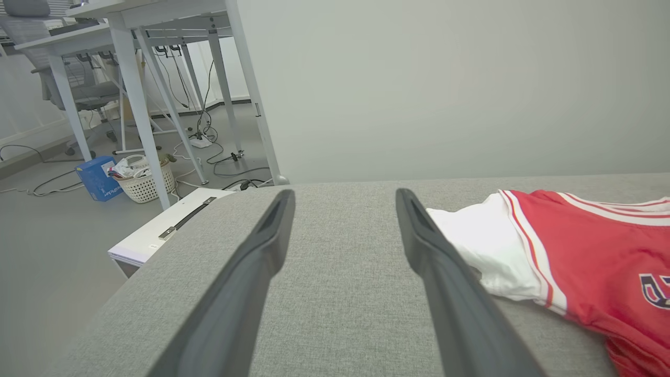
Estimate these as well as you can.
- Depth estimate for the garment at column 586, row 262, please. Give it in centimeters.
- 21.9 centimeters
- I need to know which of the blue box at column 97, row 178 and pixel column 473, row 295 is farther from the camera.
- the blue box at column 97, row 178
- How far back from the lens is the basket at column 144, row 180 in centimeters?
- 116.7 centimeters
- am i right that pixel column 527, row 301 is further from camera than pixel column 308, row 193
- no
- I need to know: is pixel column 445, row 190 nearer the camera than pixel column 232, row 137 is?
- yes
